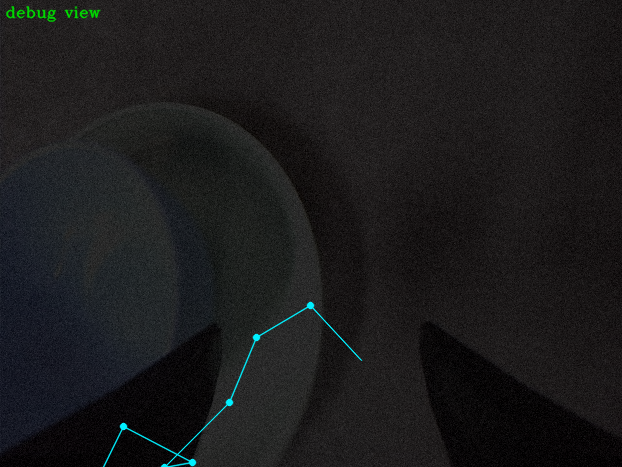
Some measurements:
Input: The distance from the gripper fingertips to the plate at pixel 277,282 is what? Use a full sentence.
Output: Distance from the claw tips to the plate at pixel 277,282 is estimated at 3.1 inches.
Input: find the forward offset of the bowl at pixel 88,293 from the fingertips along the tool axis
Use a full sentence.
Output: The approach-axis offset between the TCP and the bowl at pixel 88,293 is 4.0 inches.
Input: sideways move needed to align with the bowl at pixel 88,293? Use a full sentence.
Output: I need to move sideways to line up with the bowl at pixel 88,293, and the move is 4.8 inches left.
